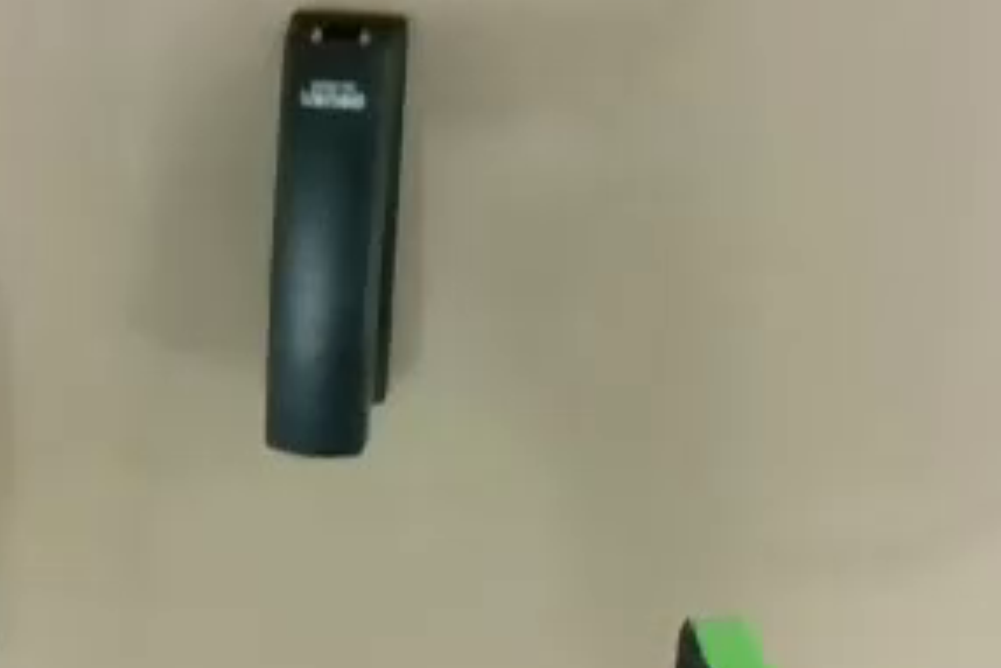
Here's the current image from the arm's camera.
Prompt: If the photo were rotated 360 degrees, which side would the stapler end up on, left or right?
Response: left

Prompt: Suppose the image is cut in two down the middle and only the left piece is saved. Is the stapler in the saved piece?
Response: yes

